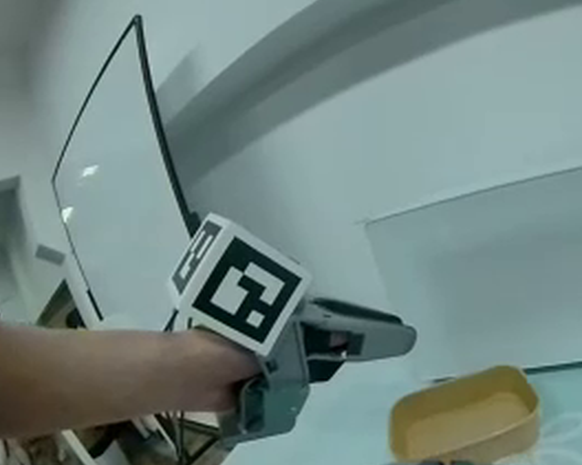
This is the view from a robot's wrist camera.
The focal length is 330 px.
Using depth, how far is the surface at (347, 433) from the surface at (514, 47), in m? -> 0.786
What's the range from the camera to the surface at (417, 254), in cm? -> 38.4
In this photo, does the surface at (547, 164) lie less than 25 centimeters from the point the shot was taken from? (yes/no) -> no
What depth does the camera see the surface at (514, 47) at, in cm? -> 56.4
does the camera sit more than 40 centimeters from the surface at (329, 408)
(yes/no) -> yes
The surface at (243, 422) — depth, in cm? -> 25.9
